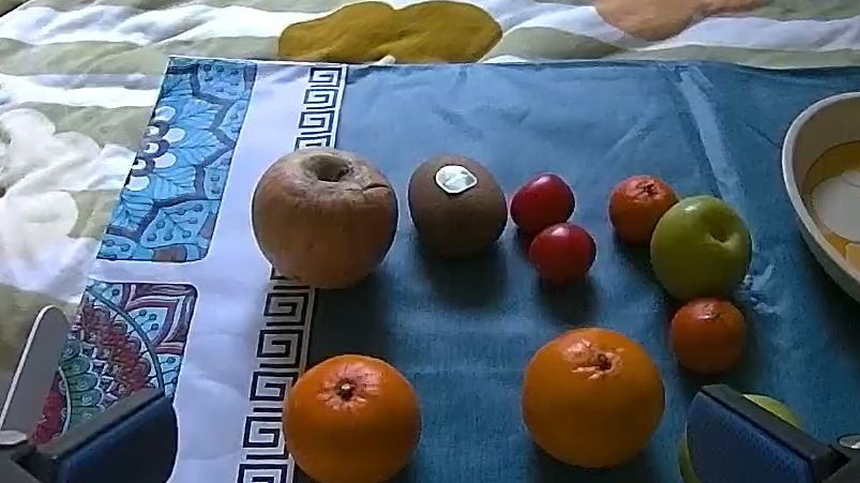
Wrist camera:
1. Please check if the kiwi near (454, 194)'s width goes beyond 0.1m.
no
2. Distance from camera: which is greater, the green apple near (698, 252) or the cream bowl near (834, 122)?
the cream bowl
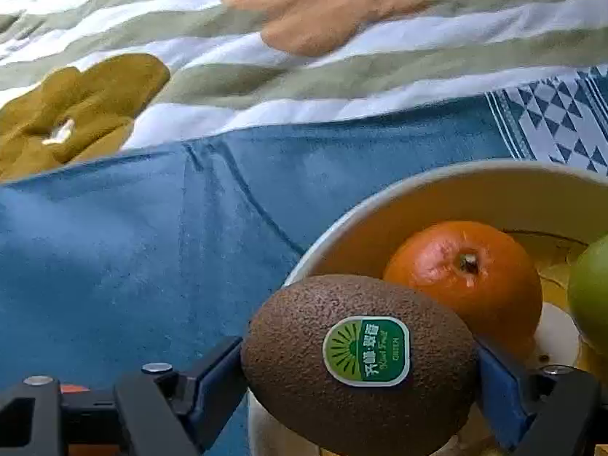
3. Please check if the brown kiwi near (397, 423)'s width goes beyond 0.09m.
no
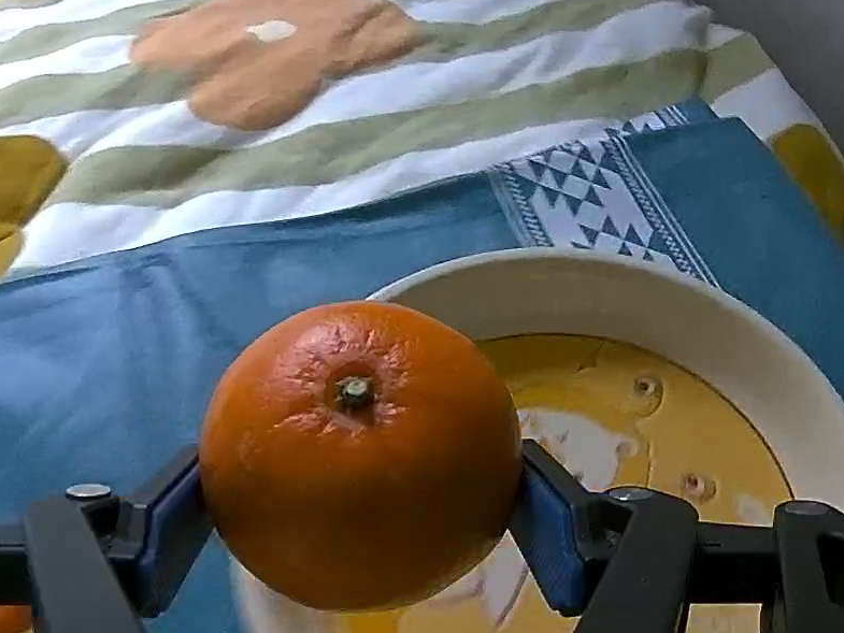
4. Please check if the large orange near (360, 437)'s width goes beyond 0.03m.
yes
